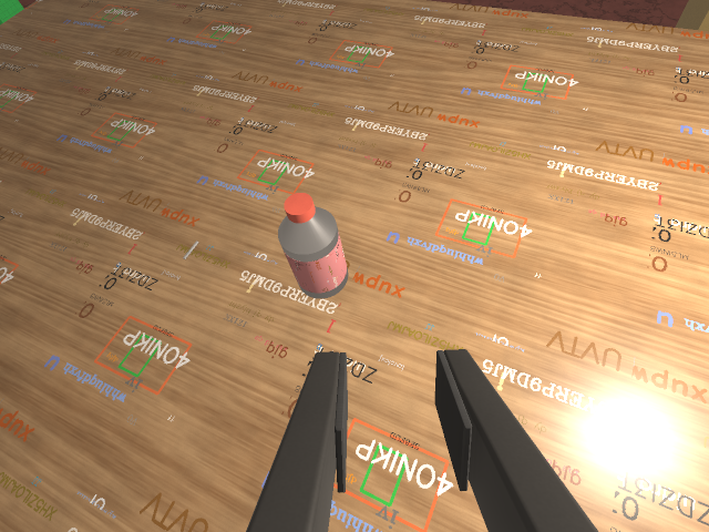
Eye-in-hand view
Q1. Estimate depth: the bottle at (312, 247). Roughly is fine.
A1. 0.45 meters

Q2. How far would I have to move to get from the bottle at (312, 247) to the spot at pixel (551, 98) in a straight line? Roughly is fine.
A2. 0.49 meters

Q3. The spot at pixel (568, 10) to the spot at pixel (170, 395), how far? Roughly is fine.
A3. 2.72 meters

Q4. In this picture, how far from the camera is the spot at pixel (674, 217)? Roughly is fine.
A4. 0.54 meters

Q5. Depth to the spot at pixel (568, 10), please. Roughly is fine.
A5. 2.30 meters

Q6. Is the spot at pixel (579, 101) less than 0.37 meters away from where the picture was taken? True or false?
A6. false

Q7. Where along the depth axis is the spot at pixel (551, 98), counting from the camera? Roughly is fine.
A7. 0.69 meters

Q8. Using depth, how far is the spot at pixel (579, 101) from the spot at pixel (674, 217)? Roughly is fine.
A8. 0.24 meters

